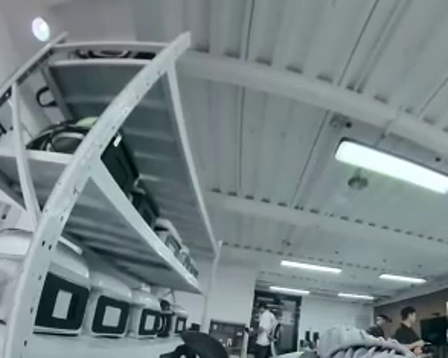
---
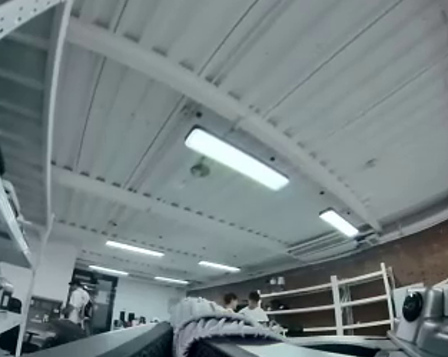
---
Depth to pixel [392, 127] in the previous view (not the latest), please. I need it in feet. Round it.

It's 5 ft away.

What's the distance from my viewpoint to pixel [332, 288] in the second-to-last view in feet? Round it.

I'd say 13 ft.

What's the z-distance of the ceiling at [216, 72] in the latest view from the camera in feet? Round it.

It's about 6 ft away.

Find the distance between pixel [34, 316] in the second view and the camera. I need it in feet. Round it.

10 ft, roughly.

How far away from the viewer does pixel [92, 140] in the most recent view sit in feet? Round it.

It's 7 ft away.

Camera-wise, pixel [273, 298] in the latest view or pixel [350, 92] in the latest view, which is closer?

Pixel [350, 92] in the latest view.

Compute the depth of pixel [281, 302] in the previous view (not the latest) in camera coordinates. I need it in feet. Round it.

Estimated at 15 ft.

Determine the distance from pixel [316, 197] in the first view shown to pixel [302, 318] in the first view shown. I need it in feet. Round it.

Looks like 10 ft.

